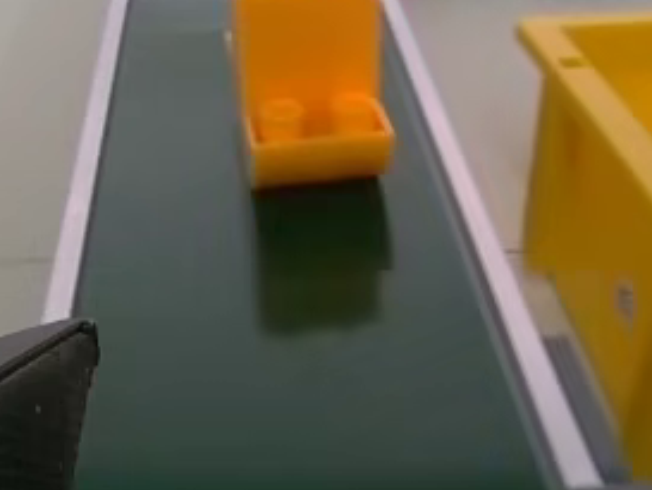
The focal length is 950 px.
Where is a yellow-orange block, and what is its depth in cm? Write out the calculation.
Location: (304, 13)
Edge pixels: (240, 71), (378, 57)
Size in pixels = √((378 - 240)² + (71 - 57)²) = 139 px
Physical size ≈ 3.0 cm
Depth = focal length × physical size / size in pixels = 950 × 3.0 / 139 = 20.5 cm
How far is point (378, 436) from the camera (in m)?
0.153
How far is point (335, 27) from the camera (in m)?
0.198
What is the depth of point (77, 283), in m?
0.185
